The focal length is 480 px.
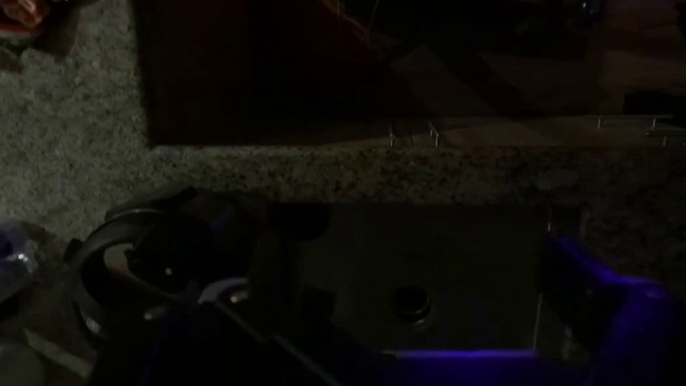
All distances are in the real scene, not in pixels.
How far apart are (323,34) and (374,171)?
897mm

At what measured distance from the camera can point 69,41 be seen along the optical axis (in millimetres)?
780

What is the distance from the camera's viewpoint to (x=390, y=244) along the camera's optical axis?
3.216ft

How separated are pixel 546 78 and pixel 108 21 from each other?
1249 mm

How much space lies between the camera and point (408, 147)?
0.780 m

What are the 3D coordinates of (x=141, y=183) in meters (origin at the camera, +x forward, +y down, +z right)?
(0.834, -0.017, -0.358)

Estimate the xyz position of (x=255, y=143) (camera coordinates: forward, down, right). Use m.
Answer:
(0.818, -0.085, -0.151)

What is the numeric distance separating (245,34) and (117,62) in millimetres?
757

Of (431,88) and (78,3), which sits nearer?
(78,3)

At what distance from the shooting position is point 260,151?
2.617 feet

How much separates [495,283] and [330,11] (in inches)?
39.34

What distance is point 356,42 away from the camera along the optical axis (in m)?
1.533

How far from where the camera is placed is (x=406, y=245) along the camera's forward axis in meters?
0.978

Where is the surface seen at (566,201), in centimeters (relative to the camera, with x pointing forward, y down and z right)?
(76.4, 1.4, 35.1)

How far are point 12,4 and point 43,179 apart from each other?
0.297 m

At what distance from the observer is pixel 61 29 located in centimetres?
77.5

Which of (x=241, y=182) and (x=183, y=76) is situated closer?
(x=241, y=182)

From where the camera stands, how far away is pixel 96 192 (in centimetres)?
84.7

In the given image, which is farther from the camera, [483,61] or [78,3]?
[483,61]

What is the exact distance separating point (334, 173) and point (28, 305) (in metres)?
0.676

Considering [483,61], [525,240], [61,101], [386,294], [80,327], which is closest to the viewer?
[80,327]

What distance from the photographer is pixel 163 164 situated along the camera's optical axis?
0.820 metres

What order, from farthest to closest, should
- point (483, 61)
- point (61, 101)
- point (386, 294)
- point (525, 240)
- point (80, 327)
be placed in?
point (483, 61) → point (386, 294) → point (525, 240) → point (61, 101) → point (80, 327)
